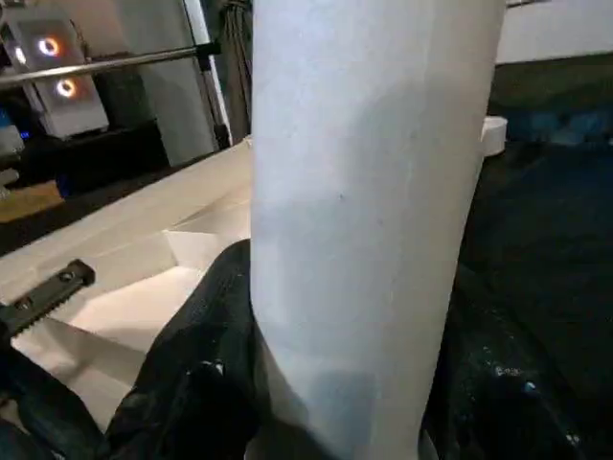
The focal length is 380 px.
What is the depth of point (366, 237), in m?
0.062
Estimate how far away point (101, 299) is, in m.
0.353
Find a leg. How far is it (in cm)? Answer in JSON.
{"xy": [364, 192], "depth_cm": 5.9}
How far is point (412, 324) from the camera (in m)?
0.068
